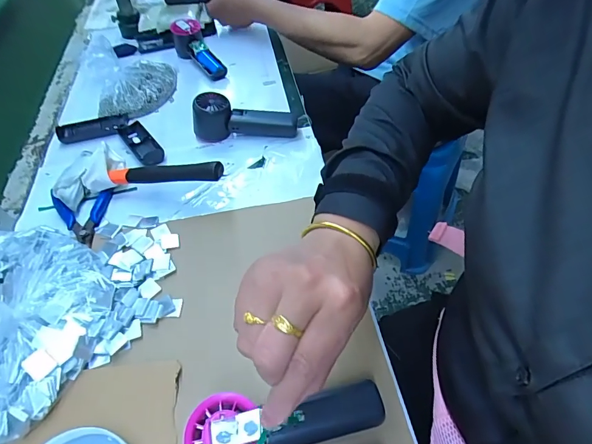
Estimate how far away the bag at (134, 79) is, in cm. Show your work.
Endpoints: (89, 70), (175, 70)
True size ≈ 15.1 cm
Apparent size = 175 - 89 = 86 px
Focal length ≈ 380 px
Distance from the camera = focal length × true size / apparent size = 380 × 15.1 / 86 = 66.7 cm
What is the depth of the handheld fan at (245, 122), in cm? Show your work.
Endpoints: (192, 118), (297, 118)
True size ≈ 15.8 cm
Apparent size = 297 - 192 = 105 px
Distance from the camera = focal length × true size / apparent size = 380 × 15.8 / 105 = 57.2 cm
